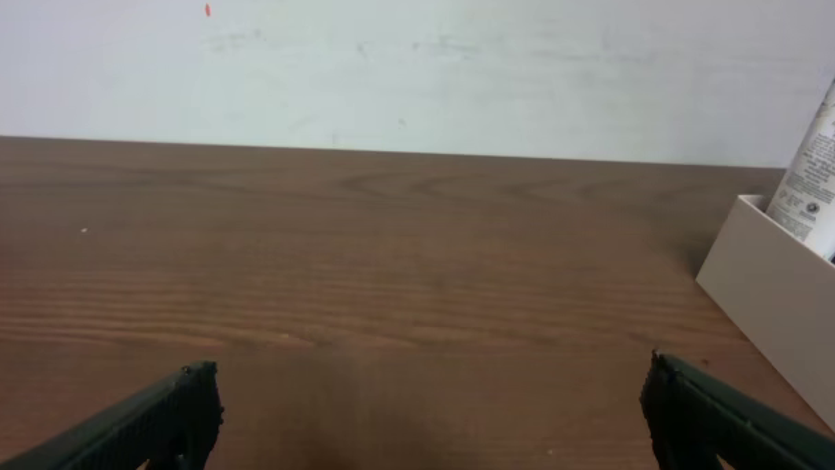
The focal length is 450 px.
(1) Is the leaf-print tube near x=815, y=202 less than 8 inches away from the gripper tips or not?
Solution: No.
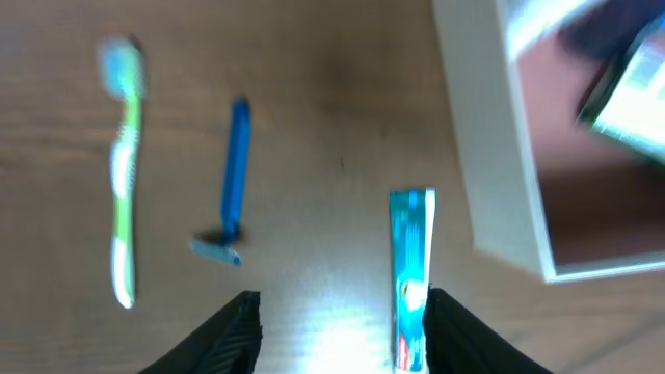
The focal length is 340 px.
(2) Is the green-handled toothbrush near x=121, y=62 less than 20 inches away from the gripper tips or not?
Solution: Yes.
